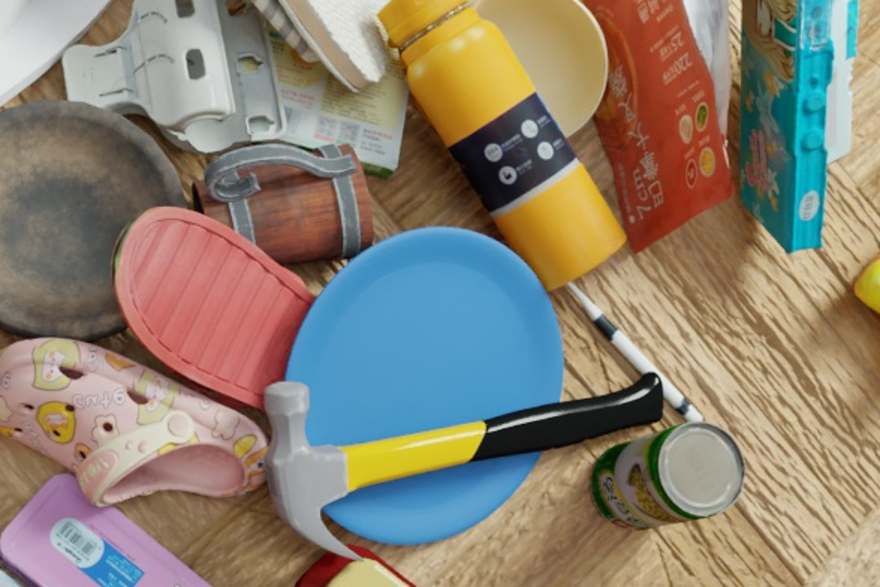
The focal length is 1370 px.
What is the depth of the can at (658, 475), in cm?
97.7
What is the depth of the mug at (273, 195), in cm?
94.3
